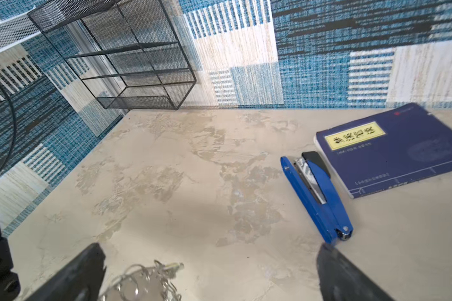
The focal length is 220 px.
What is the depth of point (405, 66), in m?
0.401
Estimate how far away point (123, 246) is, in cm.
42.0
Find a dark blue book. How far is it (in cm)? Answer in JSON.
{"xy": [386, 150], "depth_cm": 35.8}
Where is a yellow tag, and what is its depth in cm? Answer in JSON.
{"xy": [366, 131], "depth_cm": 39.0}
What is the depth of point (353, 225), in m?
0.309
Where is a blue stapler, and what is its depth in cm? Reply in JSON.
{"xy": [307, 173], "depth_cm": 36.0}
